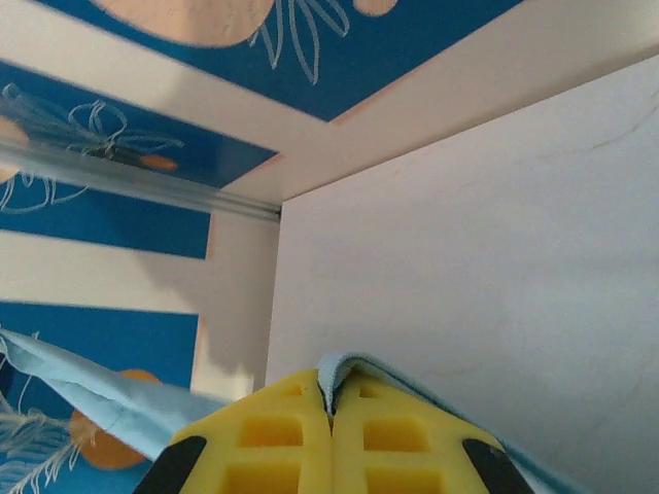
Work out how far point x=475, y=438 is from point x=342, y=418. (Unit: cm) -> 2.2 cm
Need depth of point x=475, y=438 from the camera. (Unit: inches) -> 2.4 in
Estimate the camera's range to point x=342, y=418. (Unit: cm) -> 7.0 cm
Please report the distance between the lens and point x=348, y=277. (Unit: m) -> 0.630 m
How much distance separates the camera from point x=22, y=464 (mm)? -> 613 mm
